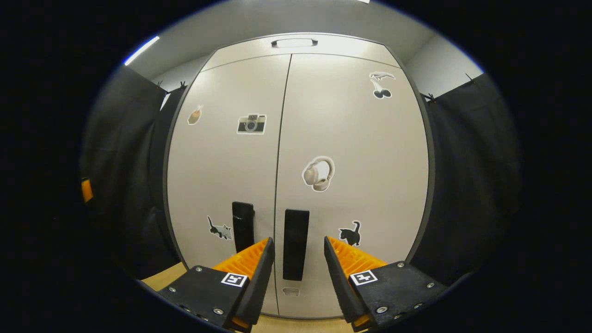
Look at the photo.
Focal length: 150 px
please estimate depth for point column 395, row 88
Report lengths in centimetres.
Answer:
20 cm
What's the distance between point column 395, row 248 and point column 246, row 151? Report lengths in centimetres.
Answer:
32 cm
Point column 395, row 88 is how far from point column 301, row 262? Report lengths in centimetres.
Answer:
38 cm
